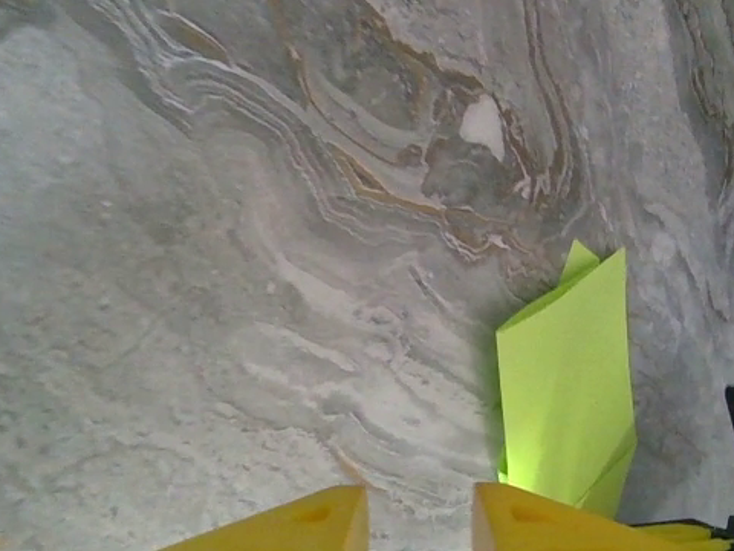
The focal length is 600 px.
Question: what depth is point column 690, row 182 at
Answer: 28.4 centimetres

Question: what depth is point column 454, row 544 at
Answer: 19.5 centimetres

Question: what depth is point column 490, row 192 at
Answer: 19.4 centimetres

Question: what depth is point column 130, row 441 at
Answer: 13.0 centimetres

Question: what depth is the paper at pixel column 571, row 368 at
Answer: 22.5 centimetres

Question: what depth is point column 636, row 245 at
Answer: 25.5 centimetres

